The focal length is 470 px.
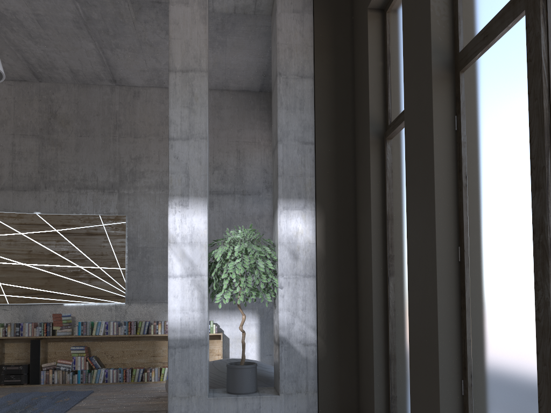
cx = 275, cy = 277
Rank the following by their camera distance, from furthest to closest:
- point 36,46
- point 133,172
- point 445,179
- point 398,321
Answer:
point 133,172
point 36,46
point 398,321
point 445,179

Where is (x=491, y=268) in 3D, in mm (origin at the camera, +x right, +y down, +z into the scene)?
(1339, -59, 2925)

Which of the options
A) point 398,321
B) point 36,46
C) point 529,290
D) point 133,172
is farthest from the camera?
point 133,172

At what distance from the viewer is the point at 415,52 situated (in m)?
3.55

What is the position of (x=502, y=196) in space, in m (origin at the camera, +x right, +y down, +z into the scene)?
(1.35, -0.49, 2.81)

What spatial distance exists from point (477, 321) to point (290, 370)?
2.31m

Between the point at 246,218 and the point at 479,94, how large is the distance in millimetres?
5653

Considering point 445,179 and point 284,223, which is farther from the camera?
point 284,223

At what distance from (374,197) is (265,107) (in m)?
4.68

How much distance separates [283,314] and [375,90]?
244 centimetres

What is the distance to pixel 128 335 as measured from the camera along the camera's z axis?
7780 mm

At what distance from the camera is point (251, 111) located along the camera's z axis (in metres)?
8.50

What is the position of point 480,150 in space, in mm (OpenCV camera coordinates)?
(1323, -817, 3041)

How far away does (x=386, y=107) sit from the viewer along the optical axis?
466 cm

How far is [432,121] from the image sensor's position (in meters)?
3.28

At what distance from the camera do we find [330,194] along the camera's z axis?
509cm

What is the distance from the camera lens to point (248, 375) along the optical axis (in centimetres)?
501

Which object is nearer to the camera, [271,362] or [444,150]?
[444,150]

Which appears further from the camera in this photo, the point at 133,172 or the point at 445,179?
the point at 133,172

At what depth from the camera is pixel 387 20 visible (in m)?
4.66

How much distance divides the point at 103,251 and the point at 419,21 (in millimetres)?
6253

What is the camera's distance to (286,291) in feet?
16.4

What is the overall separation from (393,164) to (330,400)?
2502mm
